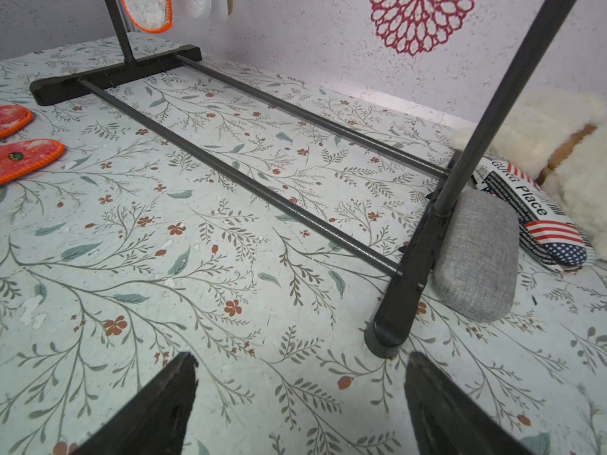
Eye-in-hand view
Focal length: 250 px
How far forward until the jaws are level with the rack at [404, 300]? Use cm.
9.6cm.
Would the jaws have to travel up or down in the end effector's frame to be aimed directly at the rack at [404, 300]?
Down.
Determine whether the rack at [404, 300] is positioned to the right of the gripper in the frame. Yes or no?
Yes.
